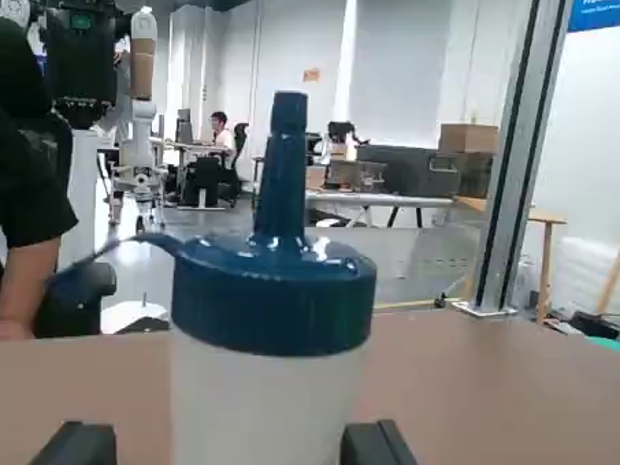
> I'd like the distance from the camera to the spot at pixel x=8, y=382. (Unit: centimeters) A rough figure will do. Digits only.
36
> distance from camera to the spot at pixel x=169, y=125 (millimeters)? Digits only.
6136
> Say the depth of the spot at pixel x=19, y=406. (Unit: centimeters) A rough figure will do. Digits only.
33
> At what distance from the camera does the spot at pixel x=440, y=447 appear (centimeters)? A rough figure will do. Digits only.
35
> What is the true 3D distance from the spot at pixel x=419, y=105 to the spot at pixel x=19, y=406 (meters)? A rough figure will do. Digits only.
5.12
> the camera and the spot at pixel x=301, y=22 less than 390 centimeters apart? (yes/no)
No.
